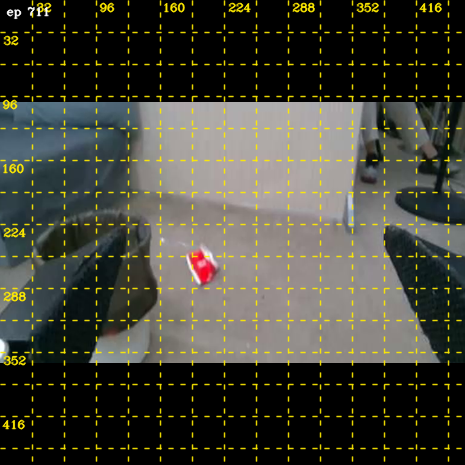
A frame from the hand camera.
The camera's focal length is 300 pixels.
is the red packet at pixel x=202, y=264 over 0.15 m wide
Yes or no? no
